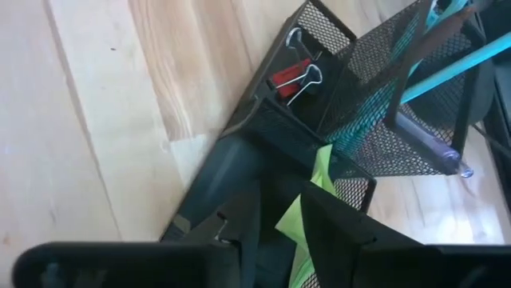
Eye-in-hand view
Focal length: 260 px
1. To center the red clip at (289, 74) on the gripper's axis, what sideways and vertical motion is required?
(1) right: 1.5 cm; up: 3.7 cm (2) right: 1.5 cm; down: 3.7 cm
(1)
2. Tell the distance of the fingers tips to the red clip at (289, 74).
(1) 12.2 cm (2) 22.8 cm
(1)
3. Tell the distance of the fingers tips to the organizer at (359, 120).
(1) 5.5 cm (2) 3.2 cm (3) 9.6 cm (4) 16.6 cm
(3)
